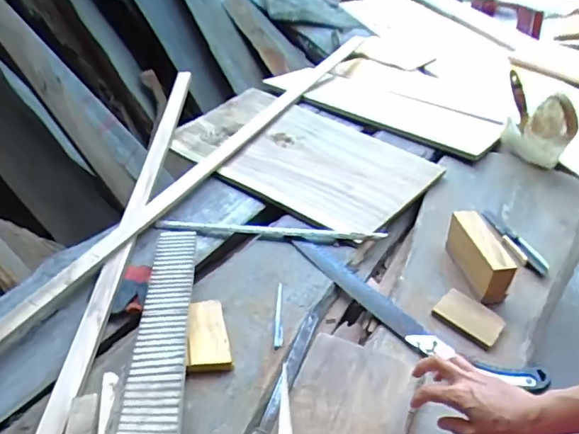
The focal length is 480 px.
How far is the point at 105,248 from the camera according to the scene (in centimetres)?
86.9

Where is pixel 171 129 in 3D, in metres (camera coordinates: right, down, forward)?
(-0.276, -0.204, 1.124)

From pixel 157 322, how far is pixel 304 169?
50.1cm

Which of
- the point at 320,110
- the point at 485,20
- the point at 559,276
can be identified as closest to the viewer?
the point at 559,276

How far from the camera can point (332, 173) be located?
104.0cm

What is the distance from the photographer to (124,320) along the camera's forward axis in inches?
31.06

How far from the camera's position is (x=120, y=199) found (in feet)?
4.51

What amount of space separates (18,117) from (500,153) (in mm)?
1268

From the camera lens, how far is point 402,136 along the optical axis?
1.14m

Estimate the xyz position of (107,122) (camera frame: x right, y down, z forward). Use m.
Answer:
(-0.514, -0.266, 1.353)

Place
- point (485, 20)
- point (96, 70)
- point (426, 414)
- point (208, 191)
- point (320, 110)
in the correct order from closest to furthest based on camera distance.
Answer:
1. point (426, 414)
2. point (208, 191)
3. point (320, 110)
4. point (96, 70)
5. point (485, 20)

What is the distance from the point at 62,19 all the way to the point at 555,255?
1.55 meters

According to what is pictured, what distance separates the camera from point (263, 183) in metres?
1.02

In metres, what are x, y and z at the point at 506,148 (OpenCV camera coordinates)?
(0.497, -0.158, 1.099)

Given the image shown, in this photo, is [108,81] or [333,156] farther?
[108,81]

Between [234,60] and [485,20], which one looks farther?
[485,20]

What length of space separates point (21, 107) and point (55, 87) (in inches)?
8.24

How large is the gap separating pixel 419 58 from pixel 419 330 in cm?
108.3

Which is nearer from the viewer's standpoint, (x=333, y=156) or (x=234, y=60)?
(x=333, y=156)

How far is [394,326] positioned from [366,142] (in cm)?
49.0

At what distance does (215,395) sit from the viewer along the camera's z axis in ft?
2.22

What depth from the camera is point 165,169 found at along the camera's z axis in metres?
1.48

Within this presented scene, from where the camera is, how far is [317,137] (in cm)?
116.3
